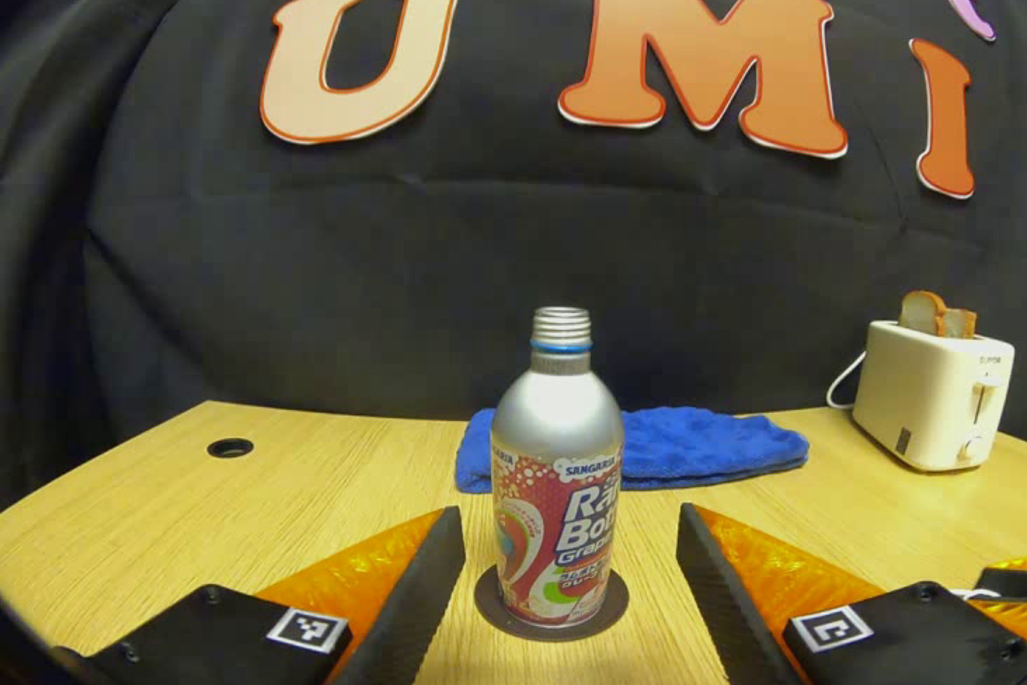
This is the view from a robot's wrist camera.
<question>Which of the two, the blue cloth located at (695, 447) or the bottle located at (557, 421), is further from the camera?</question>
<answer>blue cloth</answer>
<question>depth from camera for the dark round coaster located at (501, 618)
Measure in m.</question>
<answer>0.194</answer>
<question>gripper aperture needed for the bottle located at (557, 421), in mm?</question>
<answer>53</answer>
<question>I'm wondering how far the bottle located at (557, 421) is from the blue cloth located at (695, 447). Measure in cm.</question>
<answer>27.5</answer>
